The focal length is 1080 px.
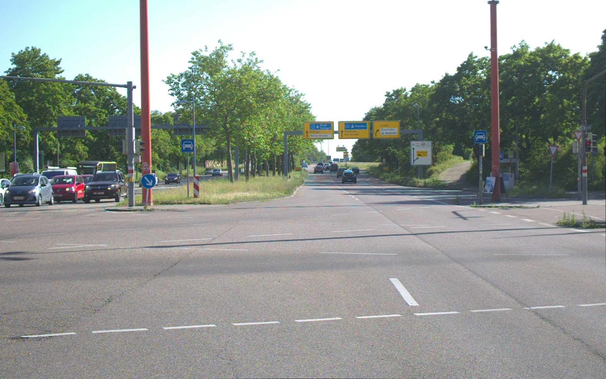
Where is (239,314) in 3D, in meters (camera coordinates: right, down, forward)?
(-0.67, 1.40, 11.89)

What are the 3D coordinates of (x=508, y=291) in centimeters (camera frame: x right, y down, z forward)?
(275, 139, 1434)

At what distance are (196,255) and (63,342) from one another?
9627mm

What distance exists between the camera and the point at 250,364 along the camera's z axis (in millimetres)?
8867

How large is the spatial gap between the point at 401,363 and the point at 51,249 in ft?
44.6

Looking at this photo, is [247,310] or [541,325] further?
[247,310]

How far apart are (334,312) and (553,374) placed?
12.7 feet

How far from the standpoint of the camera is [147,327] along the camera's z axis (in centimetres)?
1091

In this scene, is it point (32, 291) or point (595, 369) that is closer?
point (595, 369)

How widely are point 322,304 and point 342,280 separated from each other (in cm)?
270

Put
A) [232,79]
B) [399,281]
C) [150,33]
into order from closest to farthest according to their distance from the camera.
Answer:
[399,281] < [150,33] < [232,79]

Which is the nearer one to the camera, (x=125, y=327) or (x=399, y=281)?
(x=125, y=327)

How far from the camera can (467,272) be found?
54.3 ft

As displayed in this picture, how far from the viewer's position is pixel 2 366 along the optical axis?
349 inches

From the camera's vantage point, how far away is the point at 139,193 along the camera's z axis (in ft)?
153

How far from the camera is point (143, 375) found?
8389 mm

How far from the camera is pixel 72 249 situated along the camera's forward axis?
21.3 meters

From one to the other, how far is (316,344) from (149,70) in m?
39.2

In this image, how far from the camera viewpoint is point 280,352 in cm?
941

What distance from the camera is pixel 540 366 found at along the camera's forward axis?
29.0ft

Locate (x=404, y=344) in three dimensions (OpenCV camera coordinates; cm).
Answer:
(94, 144, 987)

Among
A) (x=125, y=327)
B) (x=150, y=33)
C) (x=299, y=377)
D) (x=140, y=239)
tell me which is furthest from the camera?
(x=150, y=33)

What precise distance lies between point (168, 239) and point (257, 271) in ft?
27.2
